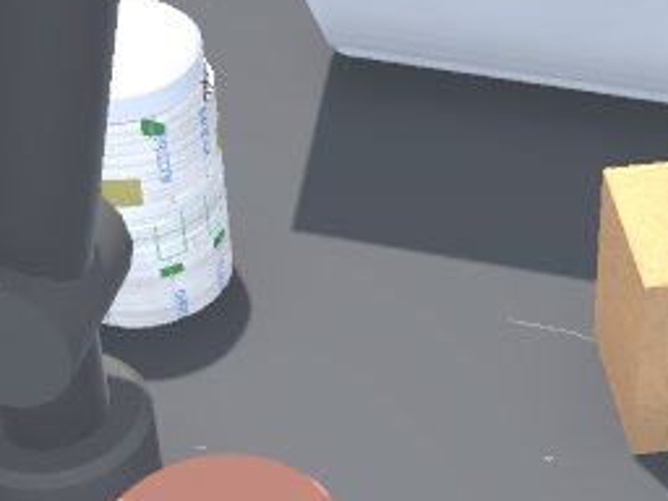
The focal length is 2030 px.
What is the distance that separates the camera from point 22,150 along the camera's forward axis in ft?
2.118

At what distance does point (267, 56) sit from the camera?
0.988 m

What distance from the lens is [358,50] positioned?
3.210 ft

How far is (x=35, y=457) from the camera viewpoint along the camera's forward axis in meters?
0.734

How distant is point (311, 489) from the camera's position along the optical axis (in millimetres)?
628

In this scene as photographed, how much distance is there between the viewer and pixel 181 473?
2.087 feet

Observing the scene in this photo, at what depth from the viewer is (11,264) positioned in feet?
2.229

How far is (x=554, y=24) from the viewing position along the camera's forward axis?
89.2cm
